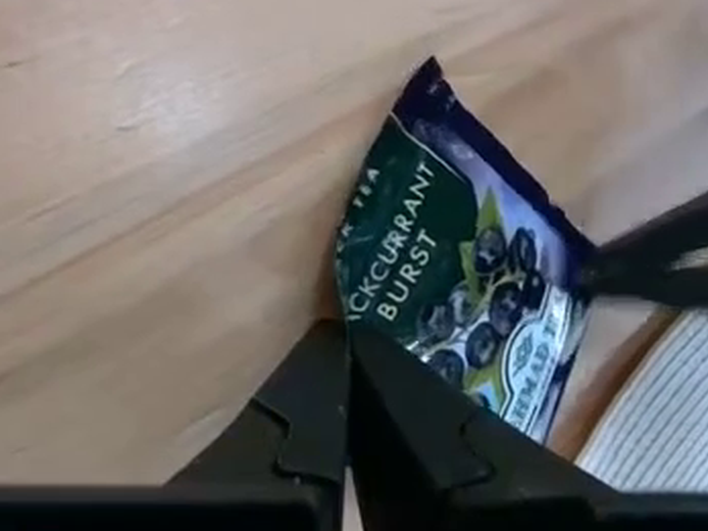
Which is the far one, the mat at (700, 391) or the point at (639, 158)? mat at (700, 391)
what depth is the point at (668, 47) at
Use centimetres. 15.3
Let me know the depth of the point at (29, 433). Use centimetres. 7.8
